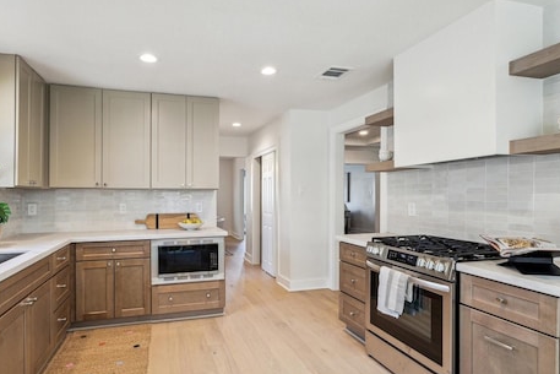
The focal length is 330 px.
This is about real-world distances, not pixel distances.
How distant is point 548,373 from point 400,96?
6.81ft

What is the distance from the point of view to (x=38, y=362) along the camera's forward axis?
2.00 meters

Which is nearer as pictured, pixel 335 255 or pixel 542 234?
pixel 542 234

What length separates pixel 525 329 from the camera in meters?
1.66

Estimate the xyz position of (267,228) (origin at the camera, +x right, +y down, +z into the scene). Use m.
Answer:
(-0.24, 0.74, 5.69)

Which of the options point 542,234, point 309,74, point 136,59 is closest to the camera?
point 542,234

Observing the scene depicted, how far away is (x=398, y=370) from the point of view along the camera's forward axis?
2.32 m

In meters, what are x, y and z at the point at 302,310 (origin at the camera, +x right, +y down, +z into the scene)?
(0.23, 1.40, 3.66)

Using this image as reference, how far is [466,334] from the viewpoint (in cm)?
192

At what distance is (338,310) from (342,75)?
2352 mm

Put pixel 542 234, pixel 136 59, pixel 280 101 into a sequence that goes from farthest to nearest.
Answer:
pixel 280 101 → pixel 136 59 → pixel 542 234

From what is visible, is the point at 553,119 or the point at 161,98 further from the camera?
the point at 161,98

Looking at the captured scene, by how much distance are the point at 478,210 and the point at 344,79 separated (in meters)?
1.72

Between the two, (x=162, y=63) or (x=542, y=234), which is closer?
(x=542, y=234)

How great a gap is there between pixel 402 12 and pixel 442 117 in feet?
2.46

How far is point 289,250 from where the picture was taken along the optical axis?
4.48 m

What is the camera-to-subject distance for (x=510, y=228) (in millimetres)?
2400

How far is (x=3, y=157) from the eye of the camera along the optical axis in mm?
2524

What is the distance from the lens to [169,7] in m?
2.07

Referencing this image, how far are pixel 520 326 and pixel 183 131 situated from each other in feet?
10.9

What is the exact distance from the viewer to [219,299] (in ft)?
11.0

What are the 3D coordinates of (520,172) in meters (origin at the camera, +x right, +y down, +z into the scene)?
(1.56, -0.08, 2.37)

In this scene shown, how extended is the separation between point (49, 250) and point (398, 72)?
3.11m
